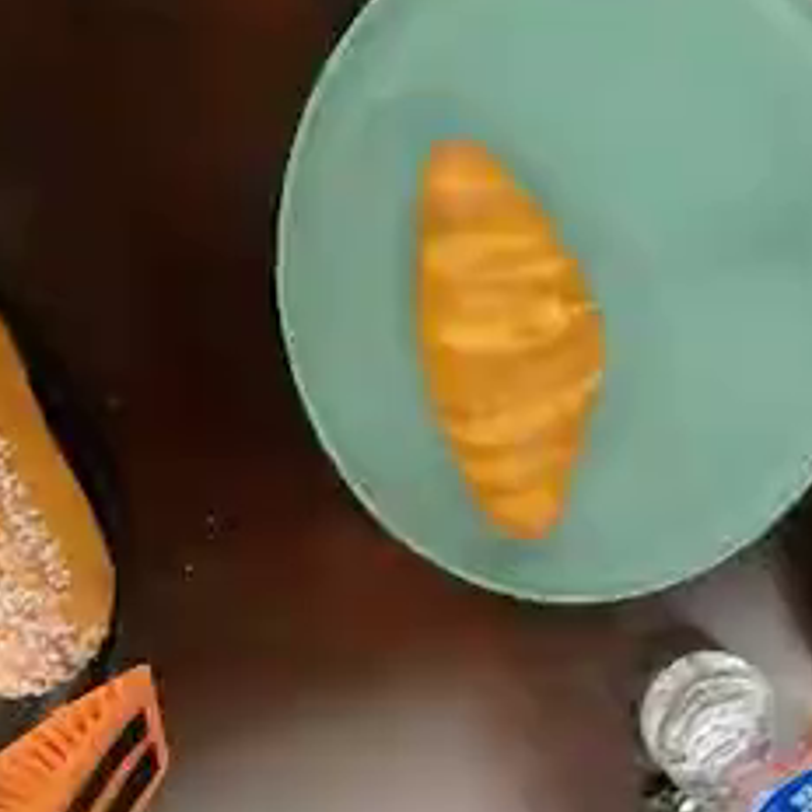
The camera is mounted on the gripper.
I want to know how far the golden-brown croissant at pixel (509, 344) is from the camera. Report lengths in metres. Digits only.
0.279

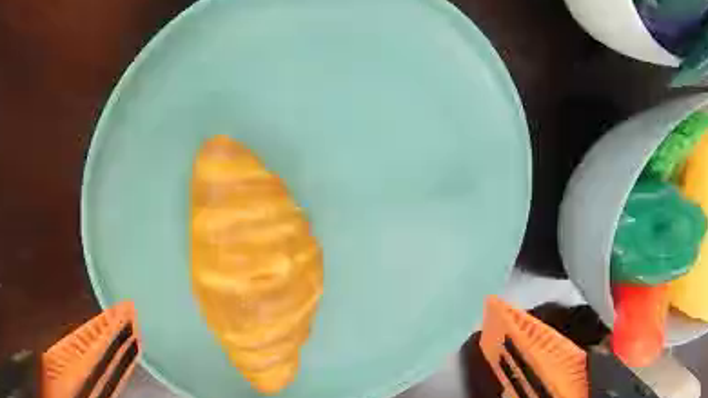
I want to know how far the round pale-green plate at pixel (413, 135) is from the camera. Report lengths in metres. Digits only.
0.249

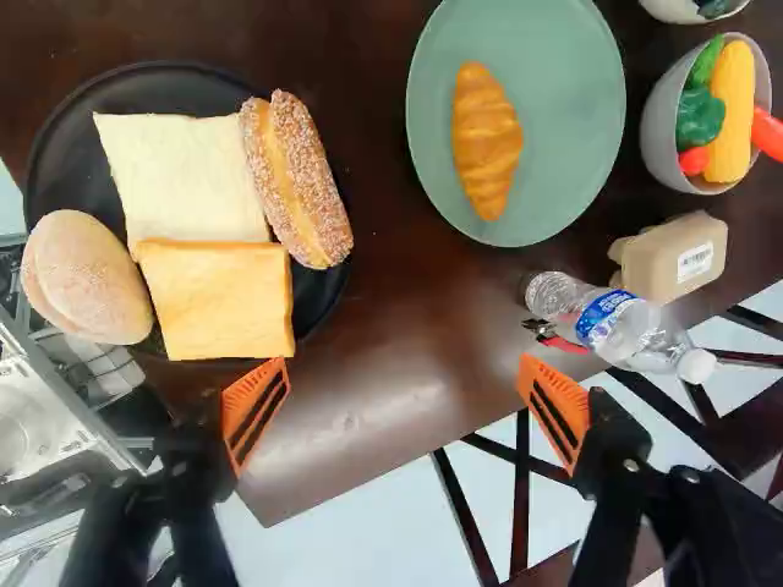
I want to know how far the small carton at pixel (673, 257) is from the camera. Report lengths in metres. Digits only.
0.338

